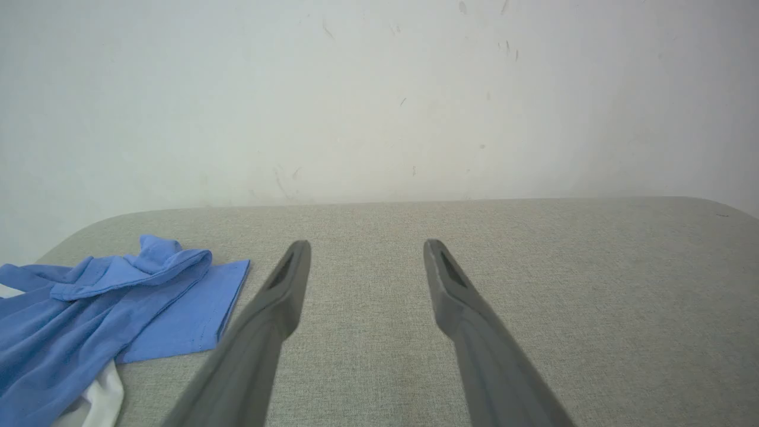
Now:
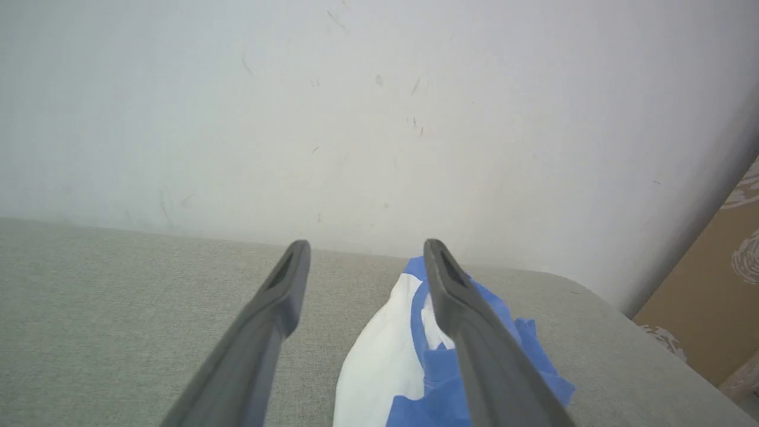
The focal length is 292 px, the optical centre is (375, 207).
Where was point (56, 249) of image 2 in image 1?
[214, 227]
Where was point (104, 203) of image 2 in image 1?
[232, 185]
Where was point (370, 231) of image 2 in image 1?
[467, 177]
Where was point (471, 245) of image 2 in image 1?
[581, 177]
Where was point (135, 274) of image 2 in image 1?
[279, 239]
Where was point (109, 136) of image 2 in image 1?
[225, 127]
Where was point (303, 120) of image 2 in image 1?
[386, 74]
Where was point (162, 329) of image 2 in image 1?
[315, 280]
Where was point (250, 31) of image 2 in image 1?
out of view
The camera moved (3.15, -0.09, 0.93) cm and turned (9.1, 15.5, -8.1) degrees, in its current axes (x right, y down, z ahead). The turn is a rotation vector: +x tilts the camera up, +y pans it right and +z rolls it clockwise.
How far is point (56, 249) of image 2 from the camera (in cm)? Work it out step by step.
In image 1: (214, 227)
Lens distortion: too large to triangulate
Depth by eye ≈ 29.5 cm
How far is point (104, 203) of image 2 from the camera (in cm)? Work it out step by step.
In image 1: (232, 185)
Lens distortion: too large to triangulate
Depth by eye ≈ 46.6 cm
